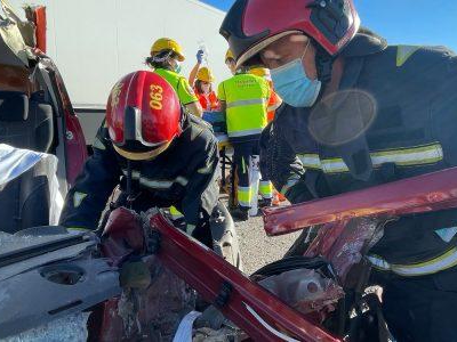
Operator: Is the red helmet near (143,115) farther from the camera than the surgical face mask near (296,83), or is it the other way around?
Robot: The red helmet.
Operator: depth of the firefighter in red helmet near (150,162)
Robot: ~6.2 ft.
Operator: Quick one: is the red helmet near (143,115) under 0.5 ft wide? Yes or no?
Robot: No.
